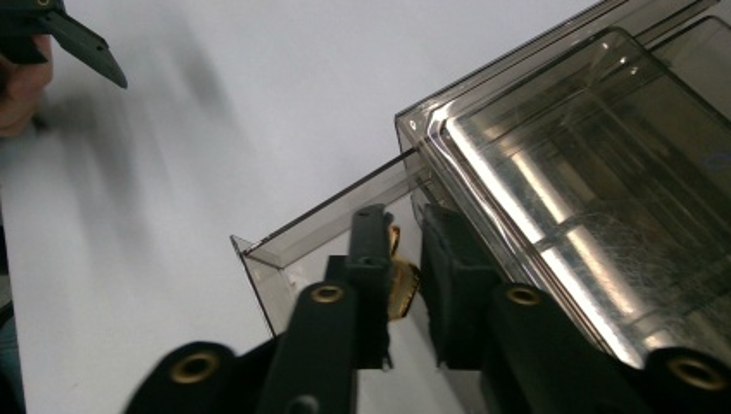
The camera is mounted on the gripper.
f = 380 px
Prompt: Guess how far the surface at <45, 383> is from the lens.
a: 22 cm
b: 7 cm
c: 10 cm
d: 15 cm
Response: a

Prompt: Looking at this photo, is the surface at <218, 314> or the surface at <211, 149> farther from where the picture was taken?
a: the surface at <218, 314>
b: the surface at <211, 149>
Response: b

Prompt: How far do you reckon the surface at <211, 149> is from the surface at <492, 38>?
a: 40 cm
b: 19 cm
Response: b

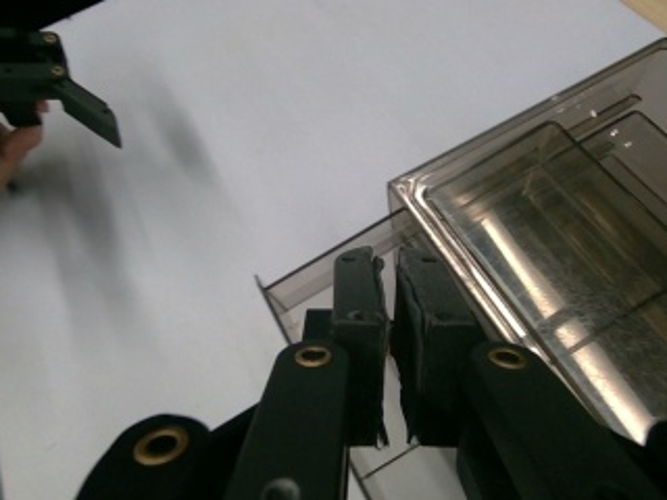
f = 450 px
Prompt: Guess how far the surface at <167, 157> is from the lens.
a: 59 cm
b: 106 cm
c: 33 cm
Response: c

Prompt: Looking at this photo, is the surface at <492, 371> or the surface at <457, 190> farther from where the picture was taken?
a: the surface at <457, 190>
b: the surface at <492, 371>
Response: a

Prompt: How far do you reckon the surface at <167, 157> is from the surface at <492, 371>?
a: 15 cm
b: 150 cm
c: 32 cm
d: 69 cm
Response: c

